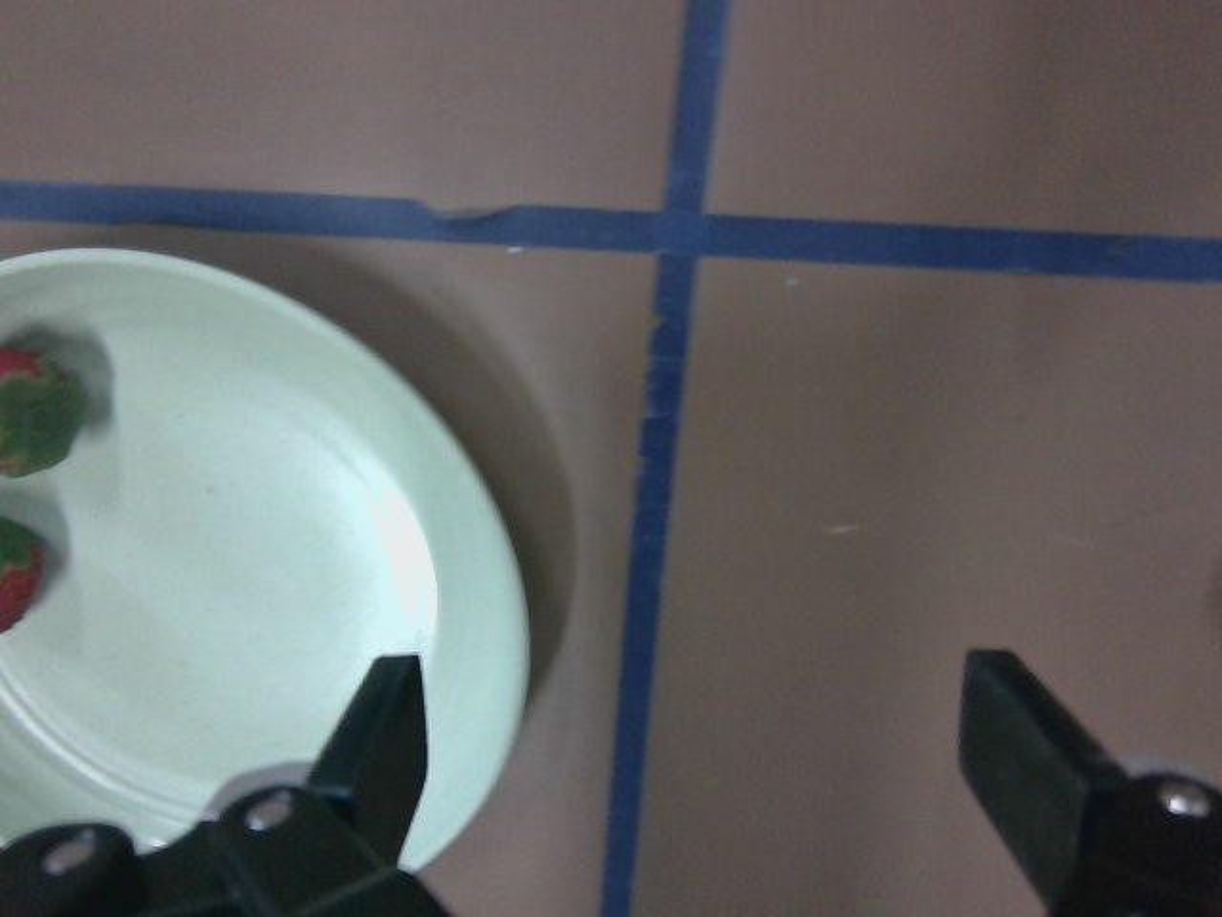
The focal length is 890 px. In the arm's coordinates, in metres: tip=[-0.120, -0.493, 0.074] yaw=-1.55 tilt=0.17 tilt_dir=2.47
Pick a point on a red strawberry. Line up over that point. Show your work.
Red strawberry: at (20, 543)
Where the gripper would land: (709, 505)
Error right in the image ≈ -0.181 m
Error up in the image ≈ -0.006 m
Image right, in the arm's axes = (cos(yaw), sin(yaw)) = (cos(-1.55), sin(-1.55)) = (0.021, -1.000)
Image up, in the arm's axes = (-sin(yaw), cos(yaw)) = (1.000, 0.021)
Move = error right × image right + error up × image up = -0.181 × (0.021, -1.000) + (-0.006) × (1.000, 0.021) = (-0.010, 0.181) m
Target = tip + move = (-0.120, -0.493) + (-0.010, 0.181) = (-0.130, -0.312) m
Length of the move = √((-0.010)² + 0.181²) = 0.181 m
Lined up already (within 0.02 m)? 0.181 ≥ 0.02, so no
